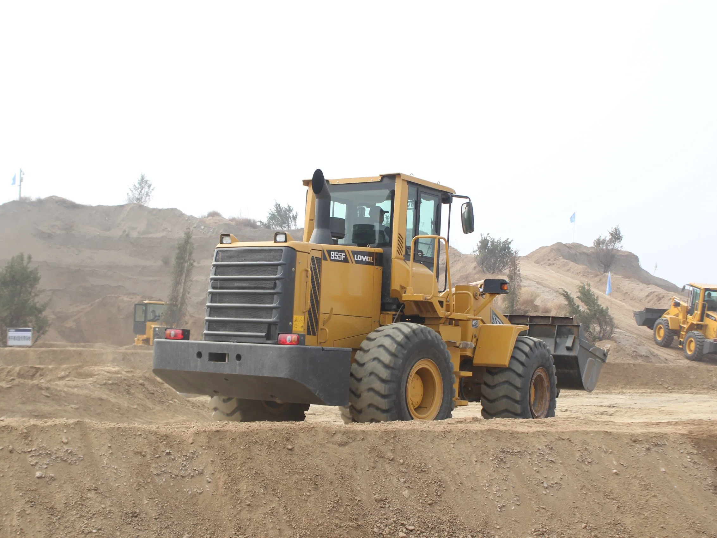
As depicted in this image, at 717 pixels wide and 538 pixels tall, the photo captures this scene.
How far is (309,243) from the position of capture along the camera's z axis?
8.89m

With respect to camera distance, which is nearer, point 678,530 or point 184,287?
point 678,530

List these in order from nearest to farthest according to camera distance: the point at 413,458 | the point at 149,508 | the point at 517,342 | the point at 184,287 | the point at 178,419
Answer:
the point at 149,508 → the point at 413,458 → the point at 517,342 → the point at 178,419 → the point at 184,287

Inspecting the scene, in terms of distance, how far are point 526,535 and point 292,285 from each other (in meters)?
3.58

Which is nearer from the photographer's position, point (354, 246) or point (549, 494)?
point (549, 494)

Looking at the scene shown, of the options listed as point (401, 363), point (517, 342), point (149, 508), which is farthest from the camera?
point (517, 342)

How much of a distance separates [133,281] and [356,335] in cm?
4504

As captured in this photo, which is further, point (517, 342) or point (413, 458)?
point (517, 342)

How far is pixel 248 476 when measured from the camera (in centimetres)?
592

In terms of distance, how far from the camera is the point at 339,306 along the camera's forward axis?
883 cm

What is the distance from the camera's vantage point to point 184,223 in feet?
199

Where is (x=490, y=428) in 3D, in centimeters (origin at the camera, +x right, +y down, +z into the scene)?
(135, 164, 755)

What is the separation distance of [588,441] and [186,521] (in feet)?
14.8

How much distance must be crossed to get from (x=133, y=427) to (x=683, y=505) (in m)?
5.29

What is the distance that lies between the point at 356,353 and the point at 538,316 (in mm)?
6526

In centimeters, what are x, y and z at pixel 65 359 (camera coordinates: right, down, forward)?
(-947, 294, 2347)

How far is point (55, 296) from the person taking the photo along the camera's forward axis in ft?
156

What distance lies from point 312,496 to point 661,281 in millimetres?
71903

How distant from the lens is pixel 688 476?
306 inches

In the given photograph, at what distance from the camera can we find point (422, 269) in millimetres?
9770

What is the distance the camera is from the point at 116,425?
6227 mm

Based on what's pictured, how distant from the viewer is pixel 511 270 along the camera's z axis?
38084 mm

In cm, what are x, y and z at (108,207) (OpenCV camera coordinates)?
(-2025, -498, 5895)
